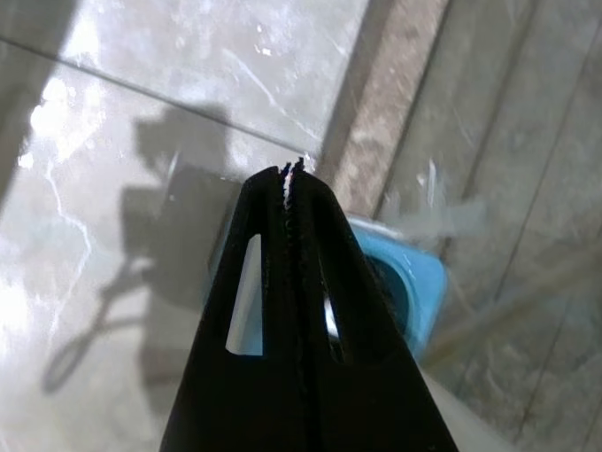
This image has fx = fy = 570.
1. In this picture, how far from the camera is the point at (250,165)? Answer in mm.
Roughly 458 mm from the viewpoint.
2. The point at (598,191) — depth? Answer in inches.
It's about 22.2 in away.
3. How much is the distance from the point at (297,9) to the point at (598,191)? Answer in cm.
About 32.8 cm apart.
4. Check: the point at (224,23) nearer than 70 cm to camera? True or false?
True.
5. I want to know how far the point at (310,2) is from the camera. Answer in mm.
It's 460 mm away.
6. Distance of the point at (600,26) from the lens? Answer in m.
It's about 0.545 m away.
